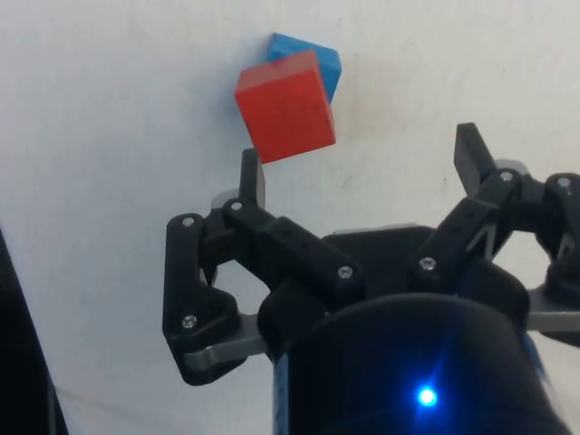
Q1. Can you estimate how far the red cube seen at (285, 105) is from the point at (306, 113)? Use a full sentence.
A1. The estimated distance from the red cube seen at (285, 105) to the point at (306, 113) is 1.4 centimeters.

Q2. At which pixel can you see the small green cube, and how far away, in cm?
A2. I can't see the small green cube here.

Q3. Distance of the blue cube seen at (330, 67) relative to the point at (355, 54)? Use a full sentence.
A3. A string stretched from the point at (355, 54) to the blue cube seen at (330, 67) would measure 5.4 centimeters.

